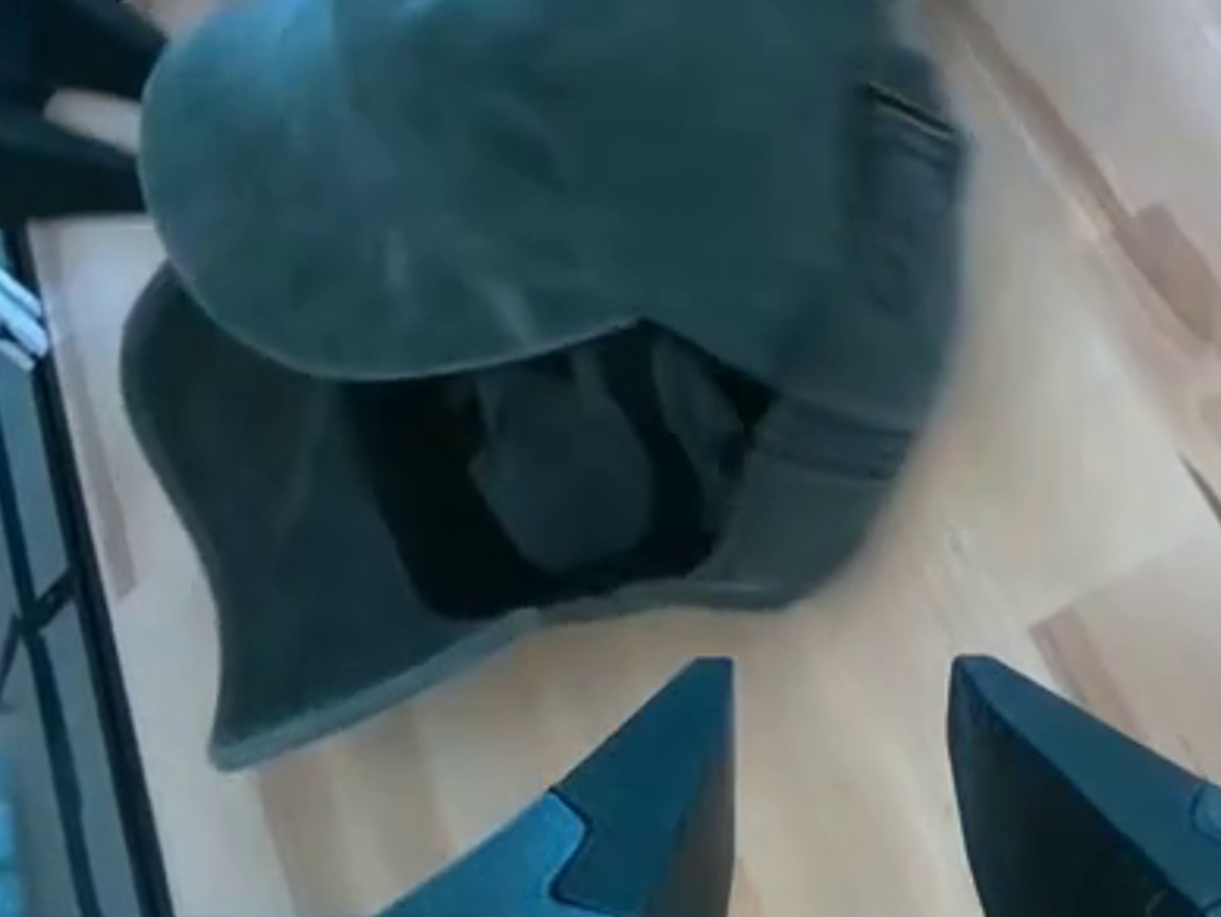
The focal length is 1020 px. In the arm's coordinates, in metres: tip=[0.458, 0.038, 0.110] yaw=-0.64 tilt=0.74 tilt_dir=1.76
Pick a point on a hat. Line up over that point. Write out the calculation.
Hat: at (478, 168)
Going straight down, the gripper lands at: (1140, 693)
Offset right in the picture ≈ -0.091 m
Offset up in the picture ≈ 0.096 m
Picture right, in the arm's axes = (cos(yaw), sin(yaw)) = (cos(-0.64), sin(-0.64)) = (0.802, -0.597)
Picture up, in the arm's axes = (-sin(yaw), cos(yaw)) = (0.597, 0.802)
Move = offset right × picture right + offset up × picture up = -0.091 × (0.802, -0.597) + 0.096 × (0.597, 0.802) = (-0.016, 0.131) m
New position = tip + move = (0.458, 0.038) + (-0.016, 0.131) = (0.442, 0.169) m
Distance to move = √((-0.016)² + 0.131²) = 0.132 m
Lined up already (within 0.02 m)? 0.132 ≥ 0.02, so no
